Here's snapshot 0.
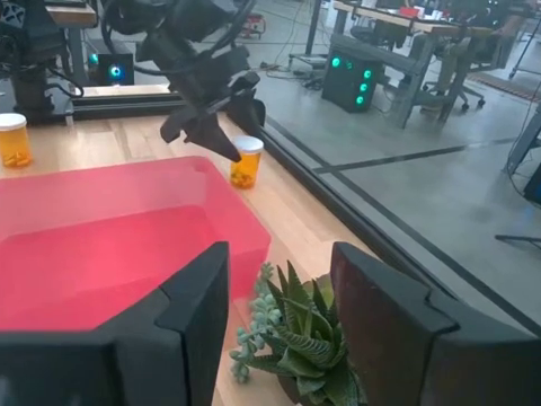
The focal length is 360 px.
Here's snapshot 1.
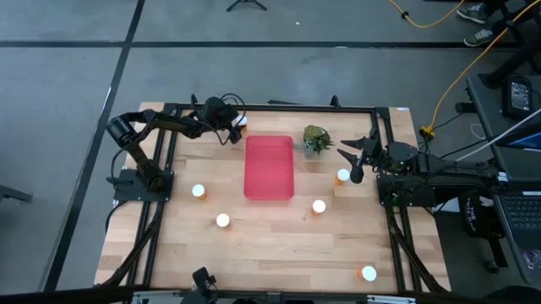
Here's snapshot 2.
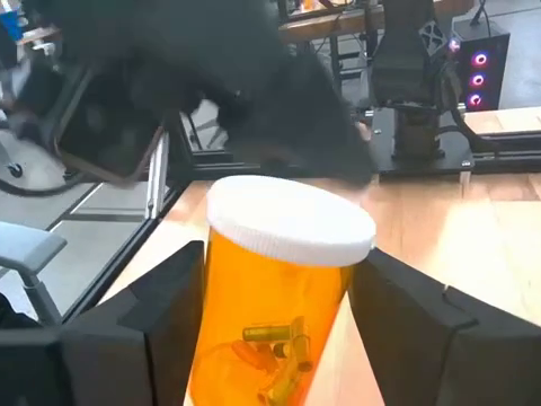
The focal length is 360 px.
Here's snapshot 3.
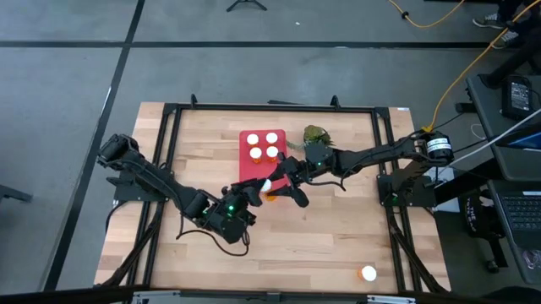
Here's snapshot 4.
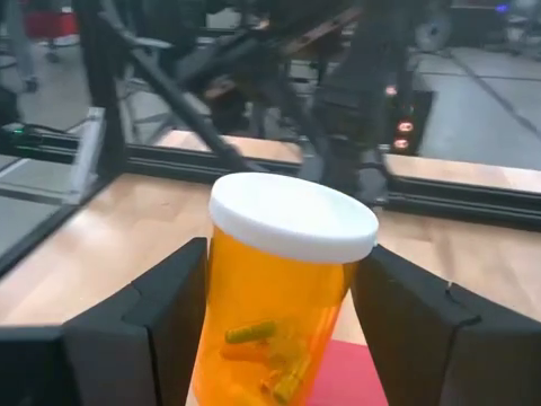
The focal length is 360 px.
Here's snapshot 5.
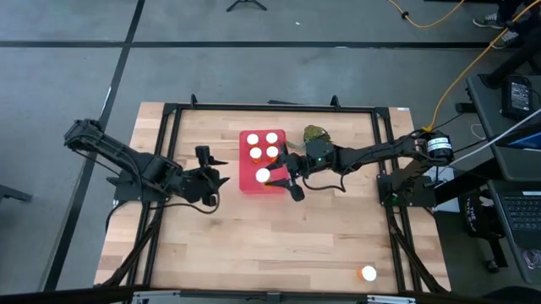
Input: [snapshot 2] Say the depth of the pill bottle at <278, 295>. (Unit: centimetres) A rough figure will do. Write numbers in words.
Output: Nine centimetres
